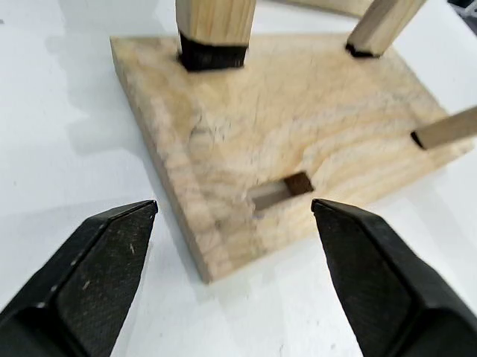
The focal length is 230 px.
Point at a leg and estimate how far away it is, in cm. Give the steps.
Location: (457, 126)
Endpoints: (443, 119), (451, 141)
Span in pixels = sqrt((451 - 443)**2 + (141 - 119)**2) = 23 px
Real span ~ 1.6 cm
Depth = focal length * real span / span in pixels = 230 * 1.6 / 23 = 16.0 cm
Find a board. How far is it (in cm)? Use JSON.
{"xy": [303, 124], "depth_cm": 14.7}
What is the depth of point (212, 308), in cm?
11.0
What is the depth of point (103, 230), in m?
0.07
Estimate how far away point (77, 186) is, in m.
0.12
